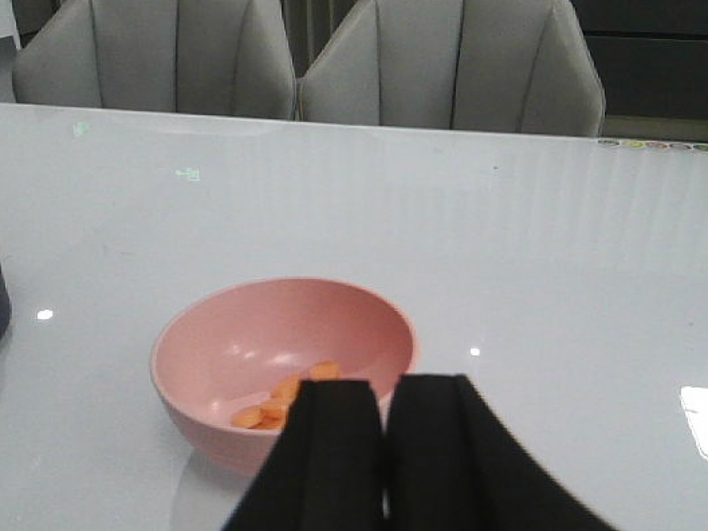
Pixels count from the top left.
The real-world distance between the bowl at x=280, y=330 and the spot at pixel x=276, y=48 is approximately 30.8 inches.
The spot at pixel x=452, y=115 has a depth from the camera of 44.6 inches.
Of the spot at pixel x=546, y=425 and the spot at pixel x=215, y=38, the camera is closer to the spot at pixel x=546, y=425.
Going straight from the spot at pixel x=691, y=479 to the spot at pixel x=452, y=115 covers 34.3 inches.
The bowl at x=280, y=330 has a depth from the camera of 16.0 inches.
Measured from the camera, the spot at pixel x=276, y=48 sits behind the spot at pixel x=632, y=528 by 30.0 inches.
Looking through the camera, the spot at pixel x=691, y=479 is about 13.5 inches away.
